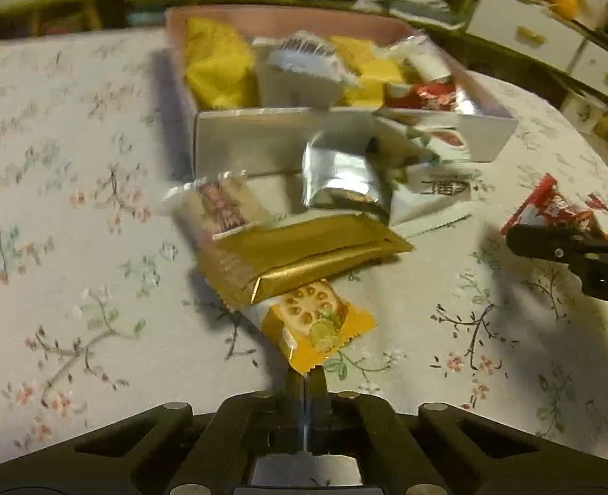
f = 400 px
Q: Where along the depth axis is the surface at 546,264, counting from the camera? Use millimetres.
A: 252 mm
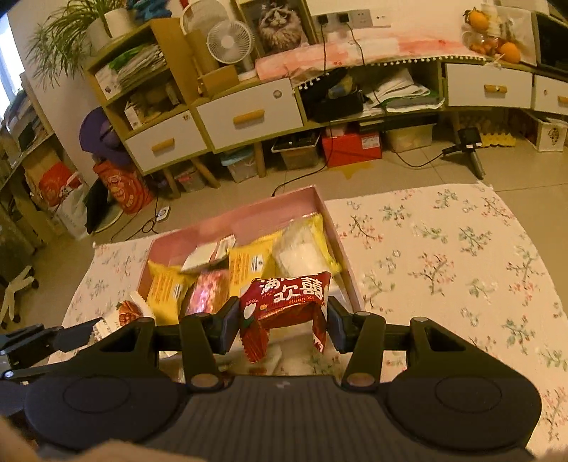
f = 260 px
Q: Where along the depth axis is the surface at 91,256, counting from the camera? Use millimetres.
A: 1190 mm
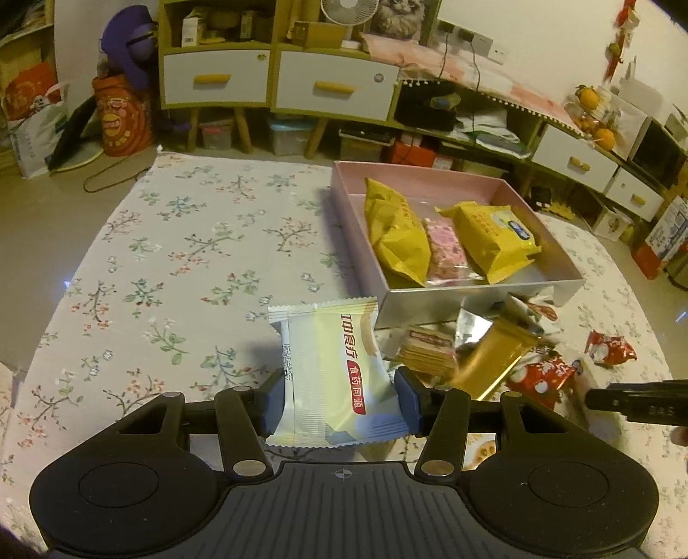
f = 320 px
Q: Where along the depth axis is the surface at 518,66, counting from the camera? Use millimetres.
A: 942 mm
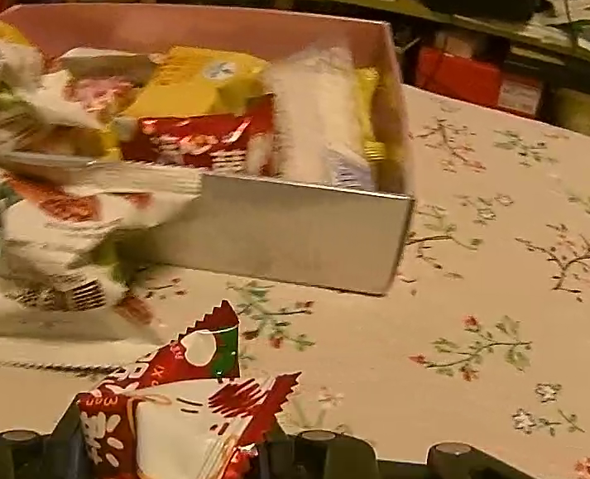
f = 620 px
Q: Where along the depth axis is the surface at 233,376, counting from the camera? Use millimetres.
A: 129 mm
